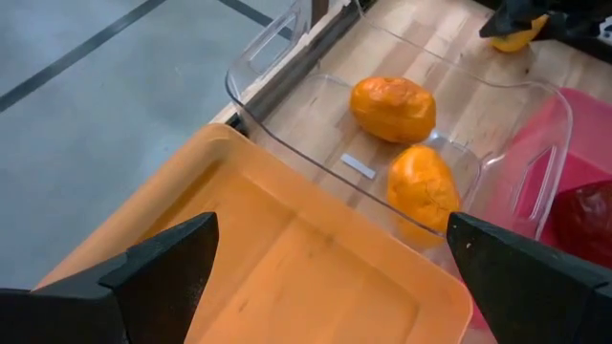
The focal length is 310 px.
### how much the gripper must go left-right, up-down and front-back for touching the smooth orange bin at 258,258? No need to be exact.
left 6 cm, down 11 cm and forward 14 cm

